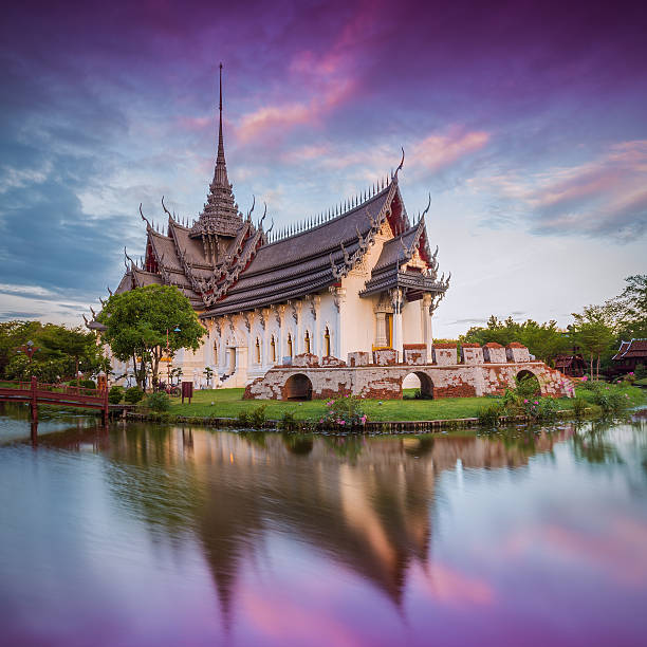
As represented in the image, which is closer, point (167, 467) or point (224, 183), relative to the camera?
point (167, 467)

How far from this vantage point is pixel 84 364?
39.1 m

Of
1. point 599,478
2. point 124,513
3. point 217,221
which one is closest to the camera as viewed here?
point 124,513

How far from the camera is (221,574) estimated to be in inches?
180

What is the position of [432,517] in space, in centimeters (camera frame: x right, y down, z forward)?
(144, 255, 620)

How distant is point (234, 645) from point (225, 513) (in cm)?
326

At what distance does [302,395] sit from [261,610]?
57.2 feet

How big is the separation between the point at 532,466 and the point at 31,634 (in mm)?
8432

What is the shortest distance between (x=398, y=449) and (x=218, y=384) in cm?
2092

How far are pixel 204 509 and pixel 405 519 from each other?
9.44 feet

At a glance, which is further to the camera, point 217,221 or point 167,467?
point 217,221

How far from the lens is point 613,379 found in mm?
38344

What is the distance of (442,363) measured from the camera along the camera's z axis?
709 inches

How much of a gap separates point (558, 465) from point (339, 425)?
244 inches

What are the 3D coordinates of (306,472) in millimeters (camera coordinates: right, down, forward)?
(-335, 2853, 9047)

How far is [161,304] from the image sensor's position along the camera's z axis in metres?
21.6

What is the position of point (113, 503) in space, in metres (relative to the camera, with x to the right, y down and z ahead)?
(-3.20, 2.75, 7.19)

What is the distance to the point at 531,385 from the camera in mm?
15375

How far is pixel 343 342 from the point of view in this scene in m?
23.3

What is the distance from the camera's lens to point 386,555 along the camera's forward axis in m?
4.92

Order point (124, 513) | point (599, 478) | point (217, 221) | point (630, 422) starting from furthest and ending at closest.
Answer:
point (217, 221)
point (630, 422)
point (599, 478)
point (124, 513)

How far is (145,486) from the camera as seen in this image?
827cm
